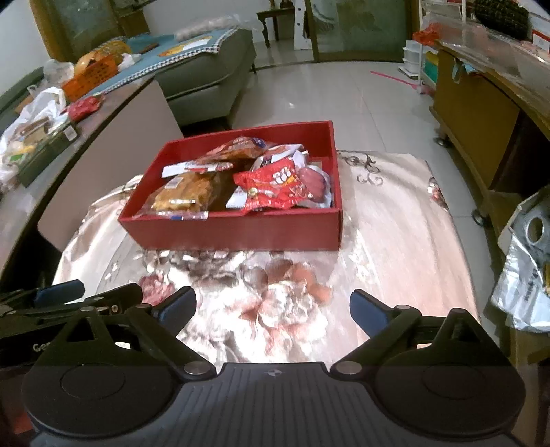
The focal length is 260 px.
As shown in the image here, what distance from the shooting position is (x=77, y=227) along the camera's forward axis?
0.408m

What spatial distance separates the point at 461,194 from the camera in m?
0.625

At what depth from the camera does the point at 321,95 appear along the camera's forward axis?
3.736 ft

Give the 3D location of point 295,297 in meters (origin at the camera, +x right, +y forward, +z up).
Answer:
(0.023, 0.274, -0.070)

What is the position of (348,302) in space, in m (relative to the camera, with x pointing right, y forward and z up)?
(0.078, 0.258, -0.074)

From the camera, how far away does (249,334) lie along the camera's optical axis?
25.7cm

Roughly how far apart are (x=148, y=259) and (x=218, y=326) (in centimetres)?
15.7

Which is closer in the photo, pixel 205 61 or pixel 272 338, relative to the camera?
pixel 272 338

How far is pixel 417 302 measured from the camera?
0.786 ft

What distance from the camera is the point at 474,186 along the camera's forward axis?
62.7 cm

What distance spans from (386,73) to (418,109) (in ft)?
1.670

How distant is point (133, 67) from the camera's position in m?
0.805

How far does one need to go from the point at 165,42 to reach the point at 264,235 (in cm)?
172.0

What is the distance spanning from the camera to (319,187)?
0.320 meters

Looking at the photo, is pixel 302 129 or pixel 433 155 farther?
pixel 433 155

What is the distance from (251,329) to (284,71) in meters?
1.680

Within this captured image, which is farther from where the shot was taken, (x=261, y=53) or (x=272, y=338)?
(x=261, y=53)
